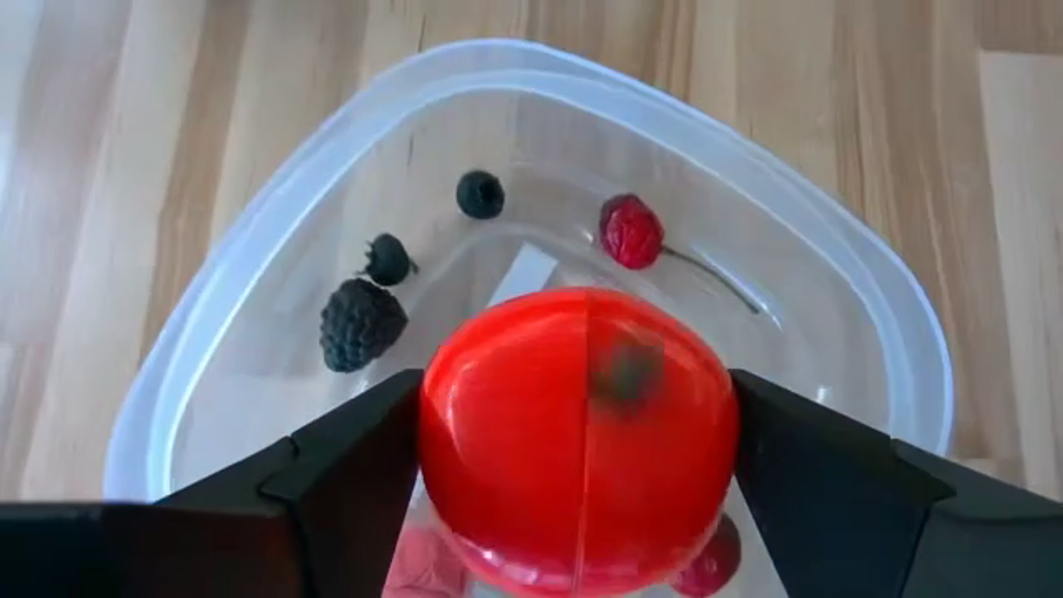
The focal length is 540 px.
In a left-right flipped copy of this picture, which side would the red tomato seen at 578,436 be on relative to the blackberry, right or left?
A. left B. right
A.
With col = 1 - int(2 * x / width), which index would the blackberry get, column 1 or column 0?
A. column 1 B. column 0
A.
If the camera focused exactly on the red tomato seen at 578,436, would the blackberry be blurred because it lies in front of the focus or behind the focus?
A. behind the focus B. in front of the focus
A.
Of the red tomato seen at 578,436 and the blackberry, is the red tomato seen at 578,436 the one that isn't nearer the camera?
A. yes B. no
B.
